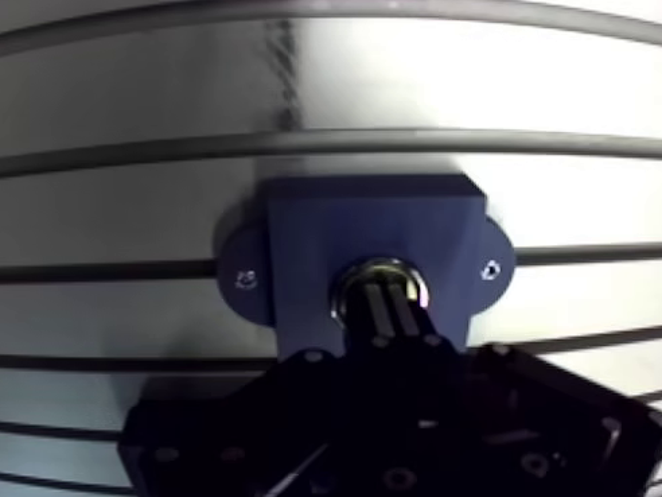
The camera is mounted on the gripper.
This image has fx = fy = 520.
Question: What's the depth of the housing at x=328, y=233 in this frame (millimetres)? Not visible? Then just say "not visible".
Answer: 174 mm.

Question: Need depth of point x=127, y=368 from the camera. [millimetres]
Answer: 226 mm.

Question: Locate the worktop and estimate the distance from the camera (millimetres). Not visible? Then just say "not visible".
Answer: x=59, y=132, 173 mm

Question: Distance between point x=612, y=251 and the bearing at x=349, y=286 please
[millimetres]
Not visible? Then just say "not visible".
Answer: 134 mm.

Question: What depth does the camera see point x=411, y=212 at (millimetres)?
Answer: 173 mm.

